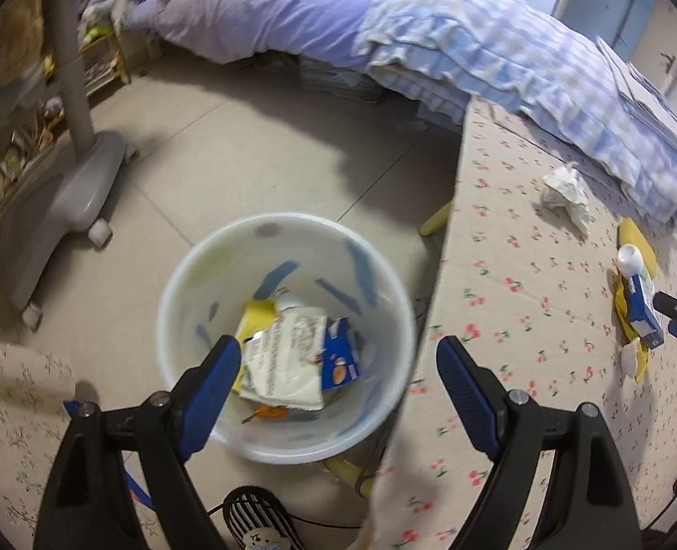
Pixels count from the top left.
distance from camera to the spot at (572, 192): 8.4 in
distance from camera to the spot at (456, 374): 3.7 in
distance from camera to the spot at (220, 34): 22.8 in
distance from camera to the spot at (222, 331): 11.2 in
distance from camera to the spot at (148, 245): 20.9 in
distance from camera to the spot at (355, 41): 15.3 in
